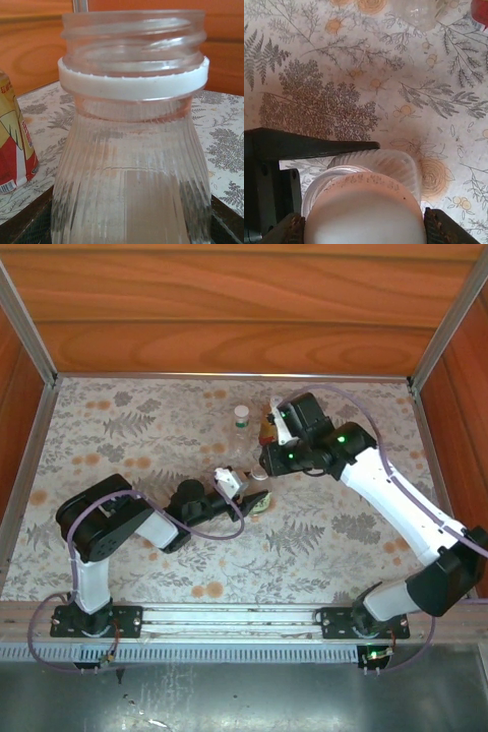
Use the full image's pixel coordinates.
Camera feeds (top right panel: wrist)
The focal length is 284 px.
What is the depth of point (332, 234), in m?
0.09
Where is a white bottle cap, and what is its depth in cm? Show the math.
Location: (364, 239)
Endpoints: (304, 234), (425, 234)
Size in pixels = 425 - 304 = 121 px
Real size: about 3.9 cm
Depth = focal length * real size / size in pixels = 284 * 3.9 / 121 = 9.2 cm
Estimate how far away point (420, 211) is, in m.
0.10
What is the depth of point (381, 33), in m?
0.33
